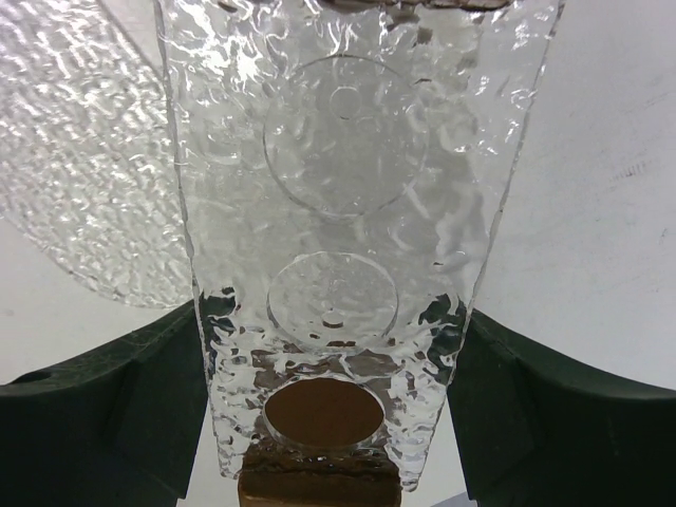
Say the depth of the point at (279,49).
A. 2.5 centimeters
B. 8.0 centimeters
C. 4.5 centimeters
B
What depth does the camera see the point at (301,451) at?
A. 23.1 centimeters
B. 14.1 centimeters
B
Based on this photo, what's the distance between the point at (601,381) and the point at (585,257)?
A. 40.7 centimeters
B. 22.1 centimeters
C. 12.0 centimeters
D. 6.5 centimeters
B
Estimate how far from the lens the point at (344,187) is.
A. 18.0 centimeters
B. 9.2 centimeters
B
